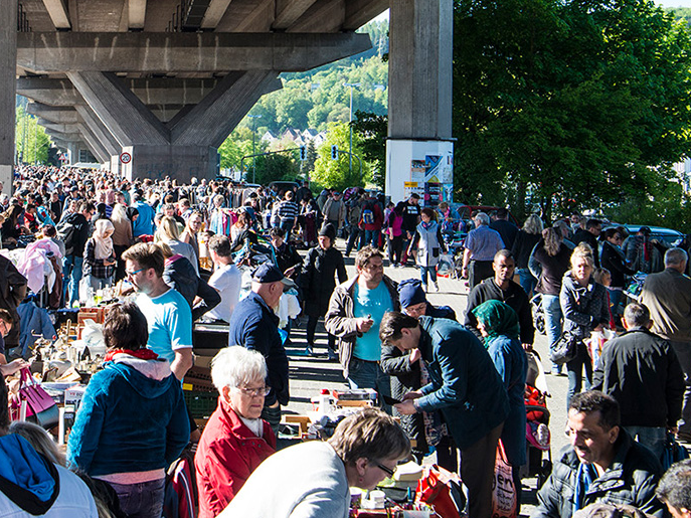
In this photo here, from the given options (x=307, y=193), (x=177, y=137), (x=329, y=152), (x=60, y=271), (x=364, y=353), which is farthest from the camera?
(x=329, y=152)

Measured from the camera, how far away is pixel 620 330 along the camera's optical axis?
10280 mm

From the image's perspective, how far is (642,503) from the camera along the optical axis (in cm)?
446

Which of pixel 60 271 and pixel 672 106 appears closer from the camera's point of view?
pixel 60 271

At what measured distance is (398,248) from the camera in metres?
23.0

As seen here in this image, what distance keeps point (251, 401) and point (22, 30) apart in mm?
44703

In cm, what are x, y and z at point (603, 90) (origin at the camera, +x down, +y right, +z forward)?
(-537, 813, 3194)

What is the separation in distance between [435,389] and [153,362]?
7.83 ft

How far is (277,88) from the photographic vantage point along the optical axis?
4961cm

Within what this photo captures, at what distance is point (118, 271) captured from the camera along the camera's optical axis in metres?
13.3

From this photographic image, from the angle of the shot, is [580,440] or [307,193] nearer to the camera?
[580,440]

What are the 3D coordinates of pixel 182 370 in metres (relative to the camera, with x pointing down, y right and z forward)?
(0.64, -0.93, 5.47)

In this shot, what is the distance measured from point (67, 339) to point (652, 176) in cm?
2718

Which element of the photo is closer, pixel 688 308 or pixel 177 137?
pixel 688 308

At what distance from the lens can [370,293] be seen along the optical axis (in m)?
7.82

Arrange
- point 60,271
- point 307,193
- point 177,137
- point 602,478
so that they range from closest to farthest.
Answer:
point 602,478
point 60,271
point 307,193
point 177,137

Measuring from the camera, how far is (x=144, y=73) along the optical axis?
56.5 metres

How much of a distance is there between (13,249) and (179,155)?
3604 centimetres

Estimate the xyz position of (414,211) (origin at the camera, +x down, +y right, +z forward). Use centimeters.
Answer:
(-116, 168, 2424)

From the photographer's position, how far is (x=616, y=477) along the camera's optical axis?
14.8 feet

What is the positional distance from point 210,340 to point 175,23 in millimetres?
39160

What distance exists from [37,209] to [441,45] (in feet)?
39.8

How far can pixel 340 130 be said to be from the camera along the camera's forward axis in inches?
2823
